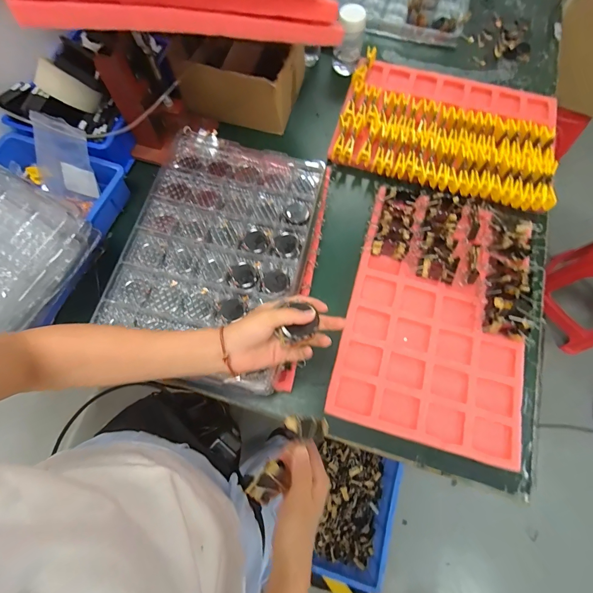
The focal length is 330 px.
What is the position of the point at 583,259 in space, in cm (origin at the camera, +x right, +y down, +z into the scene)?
(104.2, -13.3, 120.6)

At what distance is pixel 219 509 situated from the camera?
1.256ft

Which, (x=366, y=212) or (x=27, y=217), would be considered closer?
(x=27, y=217)

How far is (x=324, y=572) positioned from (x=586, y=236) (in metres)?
1.69

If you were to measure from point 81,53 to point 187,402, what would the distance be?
70.4cm

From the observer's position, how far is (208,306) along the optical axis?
55.9 cm

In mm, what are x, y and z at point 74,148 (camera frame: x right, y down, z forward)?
(-434, -289, 650)

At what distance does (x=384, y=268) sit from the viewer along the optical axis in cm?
67.8

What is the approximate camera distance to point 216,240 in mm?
605

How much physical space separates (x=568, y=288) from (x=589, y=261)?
0.29m

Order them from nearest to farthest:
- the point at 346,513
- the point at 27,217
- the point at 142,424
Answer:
the point at 27,217
the point at 142,424
the point at 346,513

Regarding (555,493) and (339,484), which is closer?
(339,484)

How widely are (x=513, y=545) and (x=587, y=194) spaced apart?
4.747 ft

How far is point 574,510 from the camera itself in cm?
125.3

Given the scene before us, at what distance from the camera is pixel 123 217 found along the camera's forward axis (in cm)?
73.0

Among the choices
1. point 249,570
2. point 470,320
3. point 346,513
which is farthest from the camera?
point 346,513

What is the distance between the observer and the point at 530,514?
1.26 m

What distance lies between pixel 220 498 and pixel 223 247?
0.39 metres

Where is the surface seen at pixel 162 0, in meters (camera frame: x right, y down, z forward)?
(-0.196, -0.435, 0.487)

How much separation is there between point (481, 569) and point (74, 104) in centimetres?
184.2

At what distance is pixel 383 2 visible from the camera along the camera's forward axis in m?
1.03

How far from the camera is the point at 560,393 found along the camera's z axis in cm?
158.3
